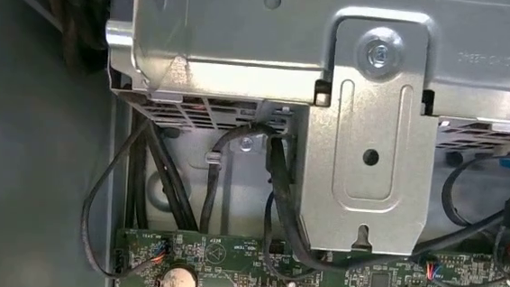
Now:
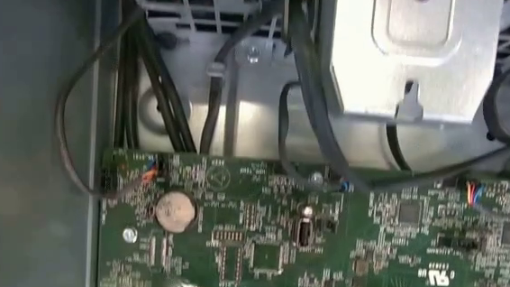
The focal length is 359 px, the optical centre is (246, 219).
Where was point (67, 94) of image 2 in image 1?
[90, 203]
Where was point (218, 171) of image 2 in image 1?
[215, 247]
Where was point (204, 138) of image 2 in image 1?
[203, 215]
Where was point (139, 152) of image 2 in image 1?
[147, 232]
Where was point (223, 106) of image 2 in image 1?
[219, 187]
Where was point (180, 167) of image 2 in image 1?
[183, 244]
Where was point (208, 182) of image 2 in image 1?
[207, 257]
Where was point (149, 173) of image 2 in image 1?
[157, 258]
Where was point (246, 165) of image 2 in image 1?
[239, 243]
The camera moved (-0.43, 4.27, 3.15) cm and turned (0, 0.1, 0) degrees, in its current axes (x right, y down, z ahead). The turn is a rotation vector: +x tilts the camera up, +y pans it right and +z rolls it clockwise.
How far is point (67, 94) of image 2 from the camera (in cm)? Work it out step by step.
Same point in image 1: (90, 203)
Lens distortion: small
Without the rotation = (90, 203) rotated by (0, -0.1, 0) degrees = (89, 203)
Parallax in y = 203 - 94 = 109 px
Pixels from centre = 203 - 219 = -16 px
Depth = (focal length * move down - pixels from centre * move ahead) / parallax = (359 * 4.27 - (-16) * 3.15) / 109 = (1532.93 - (-50.4)) / 109 = 1583.33 / 109 = 14.5 cm
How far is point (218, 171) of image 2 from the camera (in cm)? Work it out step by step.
Same point in image 1: (215, 247)
Lens distortion: small
Without the rotation = (215, 247) rotated by (0, -0.1, 0) degrees = (214, 247)
Parallax in y = 247 - 171 = 76 px
Pixels from centre = 247 - 219 = 28 px
Depth = (focal length * move down - pixels from centre * move ahead) / parallax = (359 * 4.27 - 28 * 3.15) / 76 = (1532.93 - 88.2) / 76 = 1444.73 / 76 = 19.0 cm
